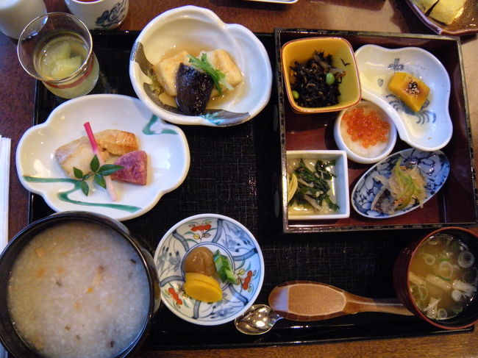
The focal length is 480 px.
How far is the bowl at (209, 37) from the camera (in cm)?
54.3
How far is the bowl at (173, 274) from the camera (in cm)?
52.1
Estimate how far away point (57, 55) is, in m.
0.48
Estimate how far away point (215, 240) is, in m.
0.51
